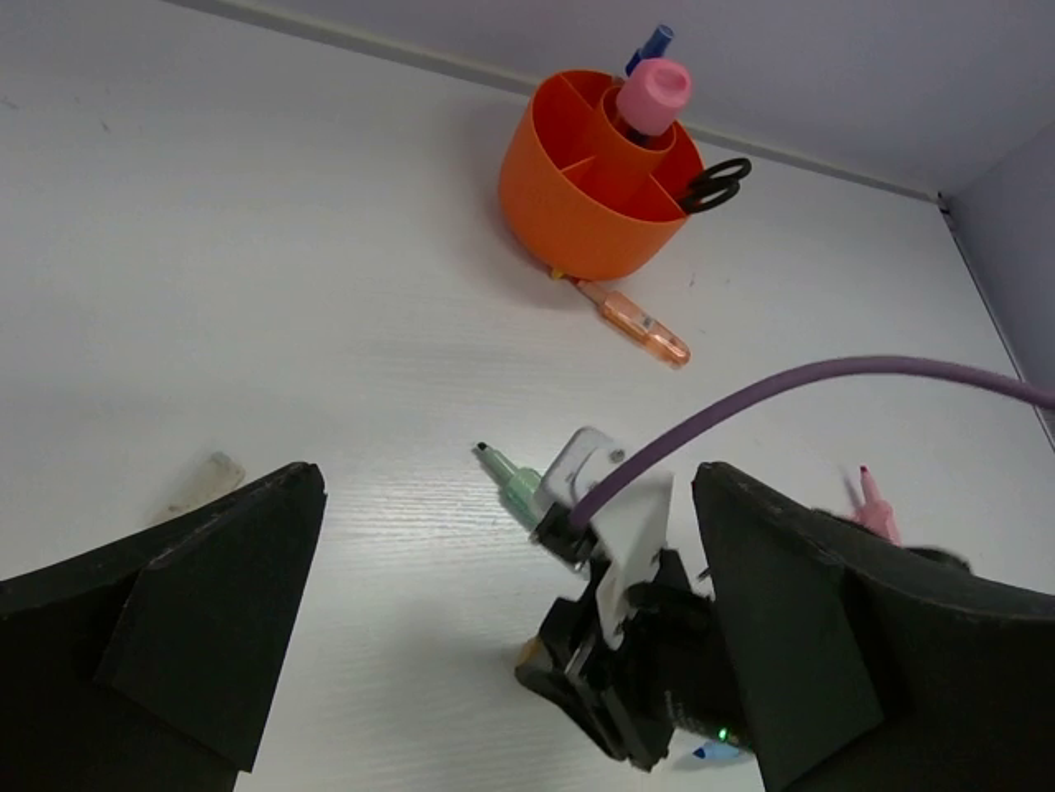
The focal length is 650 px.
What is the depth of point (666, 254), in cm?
58.4
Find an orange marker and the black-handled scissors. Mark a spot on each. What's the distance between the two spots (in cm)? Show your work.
Orange marker: at (620, 312), depth ≈ 51.5 cm
Black-handled scissors: at (716, 185), depth ≈ 46.7 cm
Difference across the image ≈ 10.7 cm
Depth difference = 51.5 - 46.7 = 4.8 cm
Straight-line distance = sqrt(difference across the image^2 + depth difference^2) = sqrt(10.7^2 + 4.8^2) = 11.7 cm
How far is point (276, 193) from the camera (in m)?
0.446
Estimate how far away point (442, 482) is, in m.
0.408
